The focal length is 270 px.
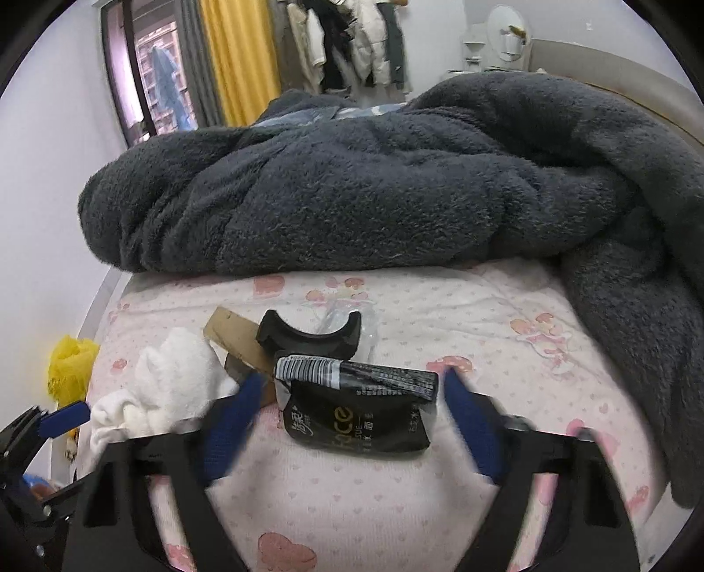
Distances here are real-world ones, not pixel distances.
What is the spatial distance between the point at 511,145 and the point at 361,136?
16.0 centimetres

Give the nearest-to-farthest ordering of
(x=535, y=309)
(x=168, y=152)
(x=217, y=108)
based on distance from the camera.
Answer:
(x=535, y=309) < (x=168, y=152) < (x=217, y=108)

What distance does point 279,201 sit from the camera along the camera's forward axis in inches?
8.11

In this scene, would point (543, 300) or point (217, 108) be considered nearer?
point (543, 300)

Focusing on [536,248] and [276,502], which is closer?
[276,502]

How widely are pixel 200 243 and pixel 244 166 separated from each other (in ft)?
0.278

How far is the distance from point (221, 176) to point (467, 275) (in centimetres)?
24.8

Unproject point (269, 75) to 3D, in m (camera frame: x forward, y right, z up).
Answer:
(1.269, -0.540, 1.454)

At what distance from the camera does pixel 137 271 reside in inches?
9.97

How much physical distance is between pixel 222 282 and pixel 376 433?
0.208 m

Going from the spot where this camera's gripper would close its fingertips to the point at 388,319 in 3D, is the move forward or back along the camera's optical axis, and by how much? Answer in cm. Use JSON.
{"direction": "forward", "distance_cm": 6.8}

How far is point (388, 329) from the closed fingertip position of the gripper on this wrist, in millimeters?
67

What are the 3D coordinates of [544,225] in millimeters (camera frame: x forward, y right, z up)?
(171, 154, 58)

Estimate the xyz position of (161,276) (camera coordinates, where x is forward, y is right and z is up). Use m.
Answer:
(0.270, -0.231, 0.025)

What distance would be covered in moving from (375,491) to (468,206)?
0.651ft

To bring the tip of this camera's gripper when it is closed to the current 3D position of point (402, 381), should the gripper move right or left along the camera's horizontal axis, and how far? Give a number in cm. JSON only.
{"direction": "right", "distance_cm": 1.9}

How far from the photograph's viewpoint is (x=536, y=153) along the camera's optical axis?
0.655 ft

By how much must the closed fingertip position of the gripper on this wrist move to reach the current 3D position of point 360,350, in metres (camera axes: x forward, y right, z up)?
(0.049, 0.005, 0.001)

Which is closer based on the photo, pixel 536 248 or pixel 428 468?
pixel 428 468

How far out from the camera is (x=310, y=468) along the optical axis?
12.1 centimetres

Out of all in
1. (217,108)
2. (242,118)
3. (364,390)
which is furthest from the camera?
(242,118)

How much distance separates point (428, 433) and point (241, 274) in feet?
0.707

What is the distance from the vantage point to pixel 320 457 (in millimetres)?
126

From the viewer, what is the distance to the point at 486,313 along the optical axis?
0.187 m

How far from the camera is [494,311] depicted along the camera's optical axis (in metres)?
0.188

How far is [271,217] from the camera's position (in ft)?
0.682

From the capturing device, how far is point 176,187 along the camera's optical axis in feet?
0.714
